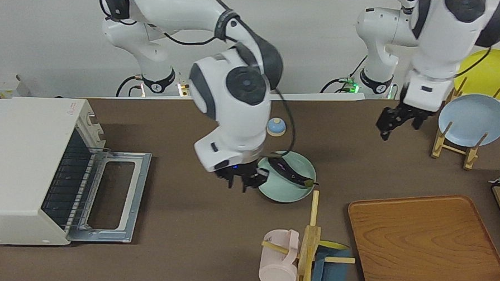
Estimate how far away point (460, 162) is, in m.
1.094
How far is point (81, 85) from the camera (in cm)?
193.9
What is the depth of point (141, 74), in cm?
128.0
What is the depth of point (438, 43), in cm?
59.1
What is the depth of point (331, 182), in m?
1.044
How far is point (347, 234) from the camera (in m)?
0.946
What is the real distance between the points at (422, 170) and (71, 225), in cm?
102.1
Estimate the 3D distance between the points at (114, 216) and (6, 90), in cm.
142.4
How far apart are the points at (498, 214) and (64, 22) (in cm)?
192.6
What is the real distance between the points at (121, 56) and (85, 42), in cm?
17.4
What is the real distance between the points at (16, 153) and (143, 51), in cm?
51.8
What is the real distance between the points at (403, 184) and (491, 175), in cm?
29.0
